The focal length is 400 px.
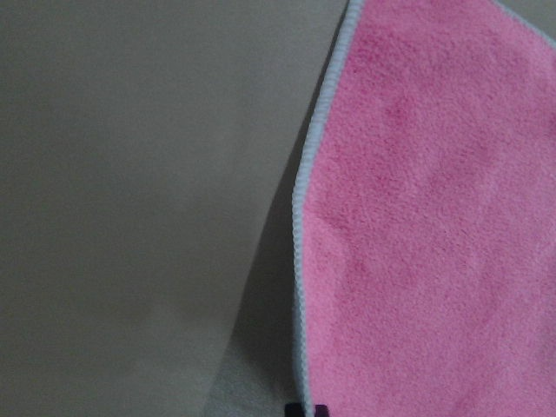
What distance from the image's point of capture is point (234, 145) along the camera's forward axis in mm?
167

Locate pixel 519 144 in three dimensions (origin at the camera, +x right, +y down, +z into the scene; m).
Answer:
(0.128, -0.035, 0.214)

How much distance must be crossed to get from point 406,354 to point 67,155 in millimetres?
179

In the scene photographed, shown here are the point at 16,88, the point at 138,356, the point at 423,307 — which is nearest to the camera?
the point at 16,88

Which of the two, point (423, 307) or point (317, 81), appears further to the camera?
point (423, 307)

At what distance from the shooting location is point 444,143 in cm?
19.8

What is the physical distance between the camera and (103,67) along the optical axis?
148mm

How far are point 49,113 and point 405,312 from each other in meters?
0.178

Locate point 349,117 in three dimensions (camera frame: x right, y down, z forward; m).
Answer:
(0.032, -0.042, 0.182)

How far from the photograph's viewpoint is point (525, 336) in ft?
0.756

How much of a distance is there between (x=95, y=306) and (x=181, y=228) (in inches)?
1.73

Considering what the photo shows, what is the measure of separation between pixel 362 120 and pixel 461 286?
0.103m

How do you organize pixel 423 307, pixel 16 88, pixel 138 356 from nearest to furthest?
1. pixel 16 88
2. pixel 138 356
3. pixel 423 307

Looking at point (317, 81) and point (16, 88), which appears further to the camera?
point (317, 81)

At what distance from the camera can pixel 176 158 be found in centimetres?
16.0

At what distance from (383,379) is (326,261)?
0.071 meters

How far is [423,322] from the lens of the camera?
206 millimetres

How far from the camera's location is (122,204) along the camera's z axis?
0.510ft

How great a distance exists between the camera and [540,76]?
0.215 meters

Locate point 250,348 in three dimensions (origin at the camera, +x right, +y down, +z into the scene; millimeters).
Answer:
(-12, 61, 178)

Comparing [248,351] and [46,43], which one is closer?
[46,43]

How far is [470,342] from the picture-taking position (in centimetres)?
21.7

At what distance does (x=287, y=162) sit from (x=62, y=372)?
12.2 centimetres
